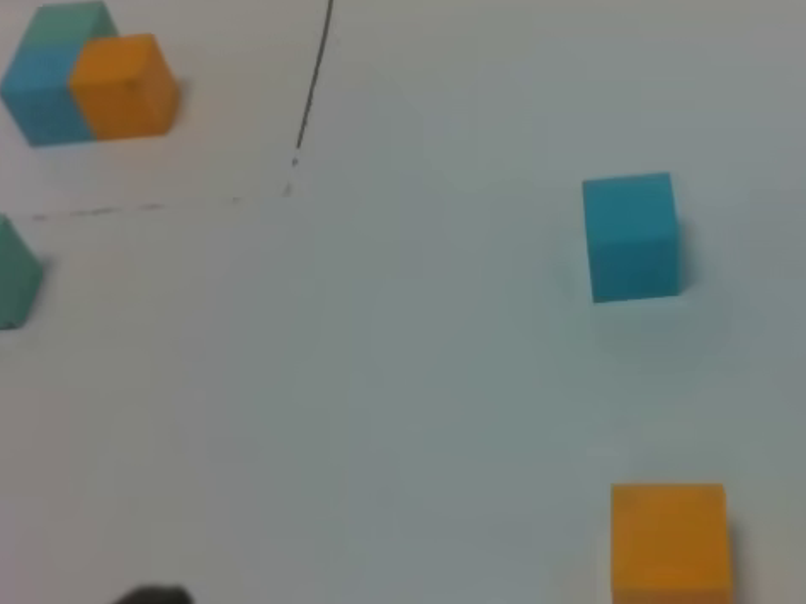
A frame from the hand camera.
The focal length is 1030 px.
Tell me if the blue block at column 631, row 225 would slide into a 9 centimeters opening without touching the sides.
Yes
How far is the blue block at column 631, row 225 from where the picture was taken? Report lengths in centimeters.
Approximately 44.7 centimeters.
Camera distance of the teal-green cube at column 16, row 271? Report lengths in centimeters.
The camera is 47.7 centimeters from the teal-green cube at column 16, row 271.
